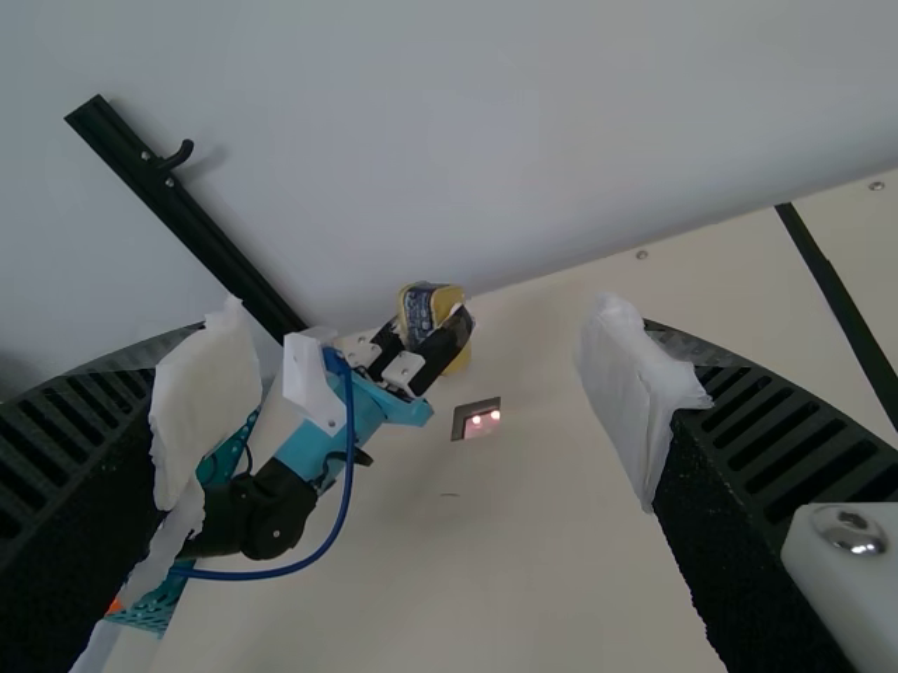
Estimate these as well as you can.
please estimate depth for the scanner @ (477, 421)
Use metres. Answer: 0.658 metres
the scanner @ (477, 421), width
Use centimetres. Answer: 5.9 centimetres
